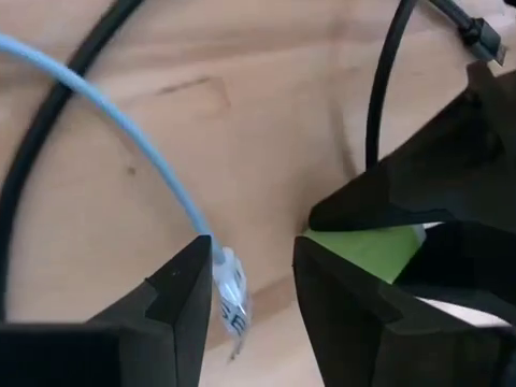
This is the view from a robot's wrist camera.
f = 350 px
To grasp the block seen at [368, 249], the jaws have to slide right.
The off-center distance of the white label seen at [231, 306] from the gripper centerline is 0.6 cm left.
Looking through the wrist camera, the vertical separation between the gripper's forward line and the white label seen at [231, 306] is 3.2 cm down.
